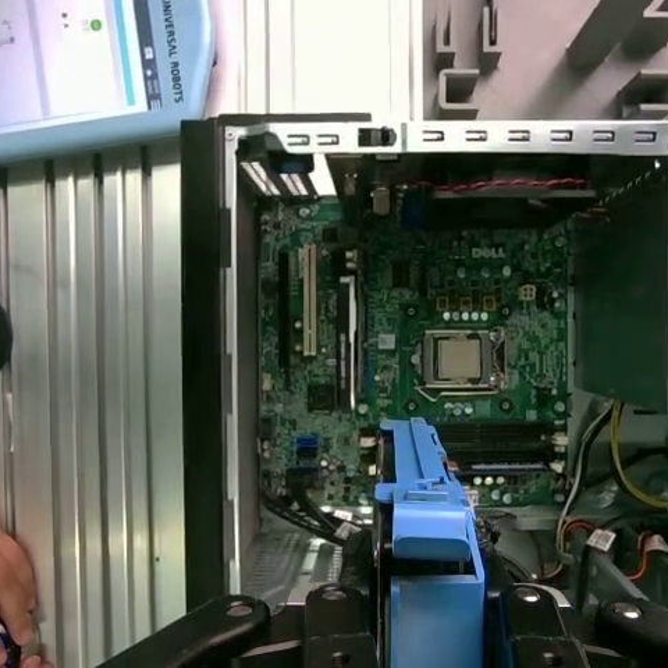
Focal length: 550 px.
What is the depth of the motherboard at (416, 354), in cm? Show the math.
Real size ≈ 24.2 cm
Edges: (262, 354), (567, 354)
Size in pixels = 567 - 262 = 305 px
Depth = focal length * real size / size in pixels = 550 * 24.2 / 305 = 43.6 cm
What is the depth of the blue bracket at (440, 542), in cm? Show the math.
Real size ≈ 2.0 cm
Edges: (393, 547), (476, 540)
Size in pixels = sqrt((476 - 393)^2 + (547 - 540)^2) = 83 px
Depth = focal length * real size / size in pixels = 550 * 2.0 / 83 = 13.3 cm
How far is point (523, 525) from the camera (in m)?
0.442
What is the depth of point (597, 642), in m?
0.105
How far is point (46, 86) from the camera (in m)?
0.420
